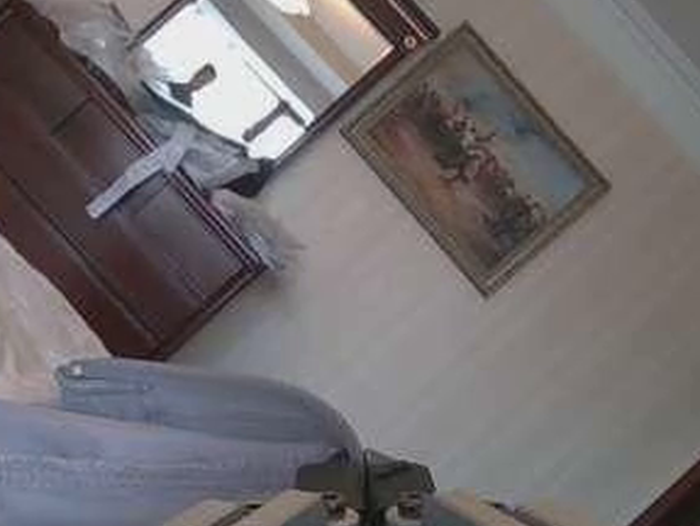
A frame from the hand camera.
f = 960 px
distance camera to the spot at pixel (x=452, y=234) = 3503 mm
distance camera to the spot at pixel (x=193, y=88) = 3393 mm
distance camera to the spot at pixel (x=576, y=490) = 3539 mm
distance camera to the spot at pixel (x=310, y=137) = 3449 mm
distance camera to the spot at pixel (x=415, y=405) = 3501 mm
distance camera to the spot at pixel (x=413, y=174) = 3491 mm
